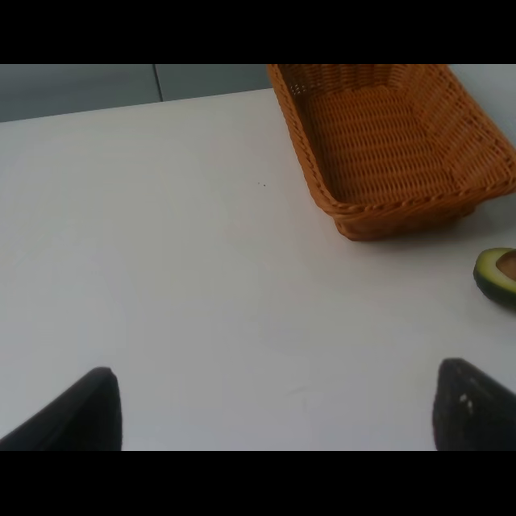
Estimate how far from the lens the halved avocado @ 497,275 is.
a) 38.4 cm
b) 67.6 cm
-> a
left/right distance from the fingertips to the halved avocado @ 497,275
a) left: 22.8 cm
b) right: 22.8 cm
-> b
